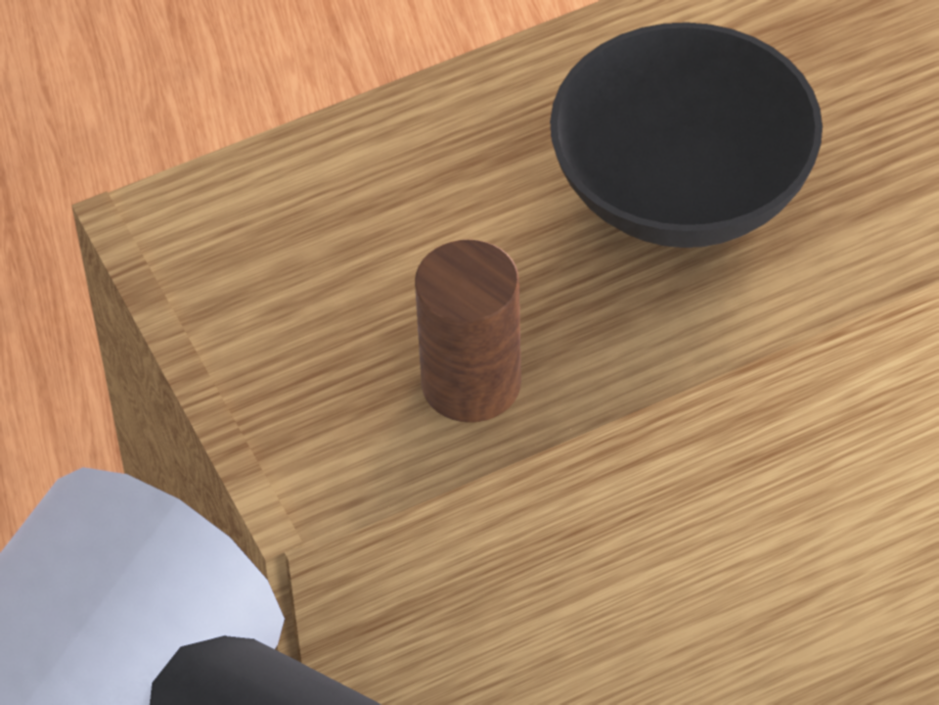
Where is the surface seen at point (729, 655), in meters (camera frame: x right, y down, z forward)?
(0.114, 0.133, 1.445)

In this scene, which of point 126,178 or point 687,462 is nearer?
point 687,462

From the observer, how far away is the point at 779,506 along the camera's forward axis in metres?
1.365

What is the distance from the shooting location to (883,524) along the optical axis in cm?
142.0

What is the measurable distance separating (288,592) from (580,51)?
10.71 inches

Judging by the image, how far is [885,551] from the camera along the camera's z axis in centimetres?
144.0

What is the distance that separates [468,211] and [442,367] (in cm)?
10.7

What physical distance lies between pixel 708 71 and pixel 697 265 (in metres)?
0.086

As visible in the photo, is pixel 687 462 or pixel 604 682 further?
pixel 604 682

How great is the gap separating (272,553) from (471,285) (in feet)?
0.408

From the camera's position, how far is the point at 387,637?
4.257ft

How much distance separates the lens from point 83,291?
2.795 meters

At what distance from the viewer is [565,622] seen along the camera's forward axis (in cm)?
135.5

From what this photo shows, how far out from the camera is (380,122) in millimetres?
1345

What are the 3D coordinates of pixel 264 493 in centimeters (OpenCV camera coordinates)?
(-7.7, 5.3, 123.9)

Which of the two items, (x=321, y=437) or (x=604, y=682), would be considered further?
(x=604, y=682)

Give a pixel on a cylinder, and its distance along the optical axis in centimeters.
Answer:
[469, 330], 120.8 centimeters

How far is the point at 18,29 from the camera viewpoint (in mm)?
2973
